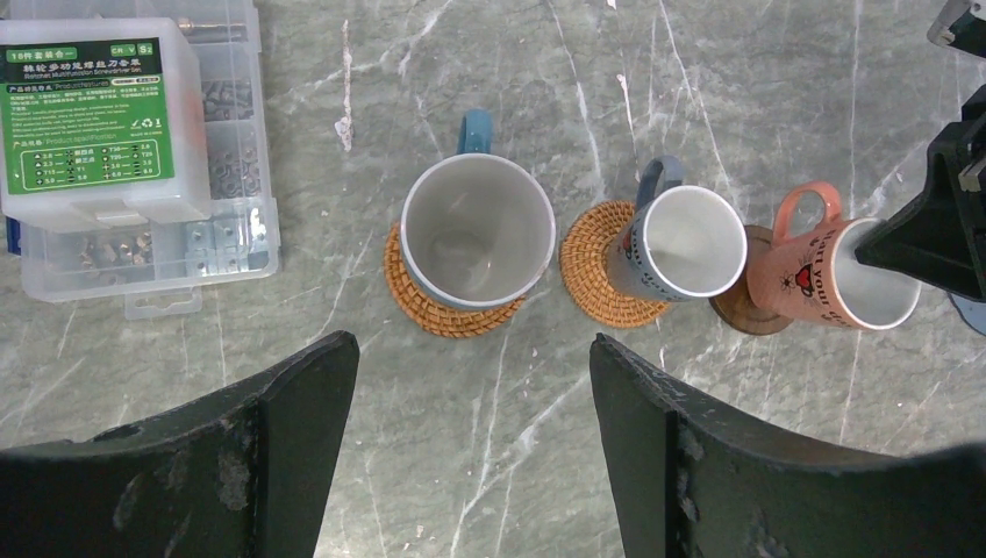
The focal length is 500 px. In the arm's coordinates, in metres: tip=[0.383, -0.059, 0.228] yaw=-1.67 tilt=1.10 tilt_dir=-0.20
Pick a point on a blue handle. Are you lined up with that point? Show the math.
Blue handle: pixel (474, 134)
Where the gripper would land if lowered straight down: (426, 366)
Offset right in the image ≈ 0.017 m
Offset up in the image ≈ 0.129 m
Image right, in the arm's axes = (cos(yaw), sin(yaw)) = (cos(-1.67), sin(-1.67)) = (-0.099, -0.995)
Image up, in the arm's axes = (-sin(yaw), cos(yaw)) = (0.995, -0.099)
Move = offset right × image right + offset up × image up = 0.017 × (-0.099, -0.995) + 0.129 × (0.995, -0.099) = (0.127, -0.030) m
New position = tip + move = (0.383, -0.059) + (0.127, -0.030) = (0.510, -0.089) m
Distance to move = √(0.127² + (-0.030)²) = 0.130 m
Lined up (within 0.02 m)? 0.130 ≥ 0.02, so no
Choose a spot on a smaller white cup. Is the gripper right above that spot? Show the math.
Smaller white cup: pixel (685, 242)
Where the gripper would land if lowered straight down: (426, 366)
Offset right in the image ≈ 0.170 m
Offset up in the image ≈ 0.085 m
Image right, in the arm's axes = (cos(yaw), sin(yaw)) = (cos(-1.67), sin(-1.67)) = (-0.099, -0.995)
Image up, in the arm's axes = (-sin(yaw), cos(yaw)) = (0.995, -0.099)
Move = offset right × image right + offset up × image up = 0.170 × (-0.099, -0.995) + 0.085 × (0.995, -0.099) = (0.068, -0.178) m
New position = tip + move = (0.383, -0.059) + (0.068, -0.178) = (0.451, -0.237) m
Distance to move = √(0.068² + (-0.178)²) = 0.191 m
Lined up (within 0.02 m)? 0.191 ≥ 0.02, so no
